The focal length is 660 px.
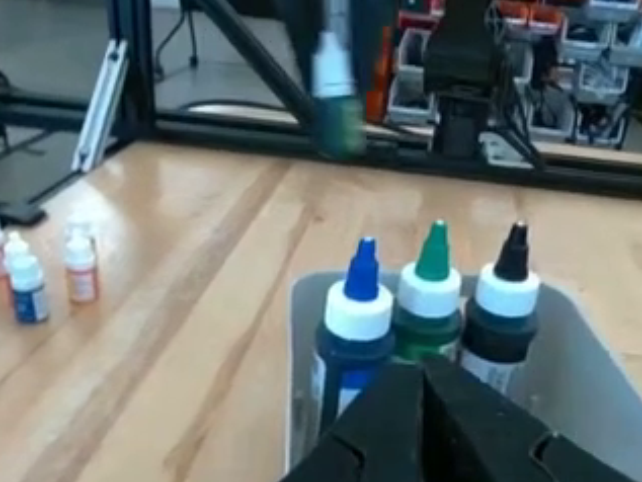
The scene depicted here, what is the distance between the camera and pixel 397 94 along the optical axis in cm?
239.8

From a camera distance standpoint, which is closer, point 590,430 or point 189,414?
point 590,430

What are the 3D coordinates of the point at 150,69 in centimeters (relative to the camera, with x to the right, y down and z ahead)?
(-18.4, -18.6, 73.2)

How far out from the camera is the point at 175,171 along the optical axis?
0.67 metres

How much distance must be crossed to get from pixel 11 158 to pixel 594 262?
3044mm

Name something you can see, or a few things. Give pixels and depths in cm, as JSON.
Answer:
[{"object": "bottle", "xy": [331, 84], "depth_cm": 26.8}]

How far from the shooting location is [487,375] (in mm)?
301

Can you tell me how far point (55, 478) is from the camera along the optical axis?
11.90 inches

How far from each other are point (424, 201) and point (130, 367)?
0.35m

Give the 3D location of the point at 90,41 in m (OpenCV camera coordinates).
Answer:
(-1.343, -1.163, 3.949)

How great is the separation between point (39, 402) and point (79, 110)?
19.82 inches

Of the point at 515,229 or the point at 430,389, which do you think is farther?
the point at 515,229

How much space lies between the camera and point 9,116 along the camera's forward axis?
78.8cm

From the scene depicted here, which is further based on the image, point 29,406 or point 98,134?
point 98,134

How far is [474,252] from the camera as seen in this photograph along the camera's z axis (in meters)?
0.55

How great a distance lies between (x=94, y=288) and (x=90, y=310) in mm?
17

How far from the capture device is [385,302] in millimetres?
271

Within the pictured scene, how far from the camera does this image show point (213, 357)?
39.4 centimetres
